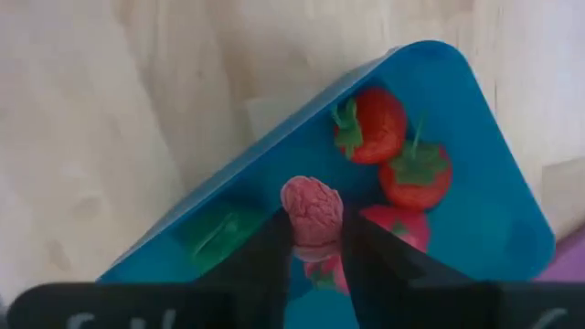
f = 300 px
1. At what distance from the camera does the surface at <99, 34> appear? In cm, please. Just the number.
16
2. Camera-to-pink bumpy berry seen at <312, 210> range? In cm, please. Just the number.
10
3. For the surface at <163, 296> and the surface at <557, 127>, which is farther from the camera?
surface at <557, 127>
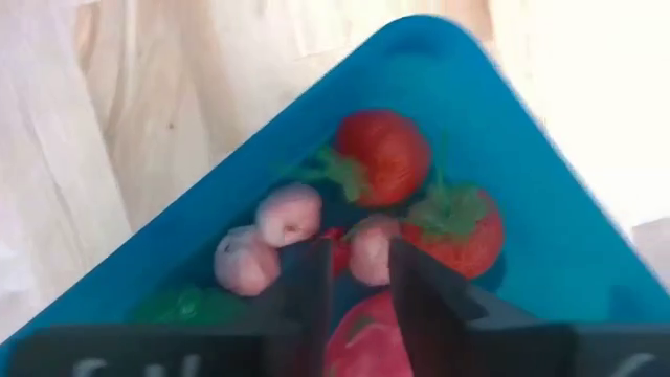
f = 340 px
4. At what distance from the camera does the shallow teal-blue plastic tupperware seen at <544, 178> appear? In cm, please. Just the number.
16
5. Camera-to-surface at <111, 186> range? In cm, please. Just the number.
16
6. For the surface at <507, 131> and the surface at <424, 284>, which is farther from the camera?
surface at <507, 131>
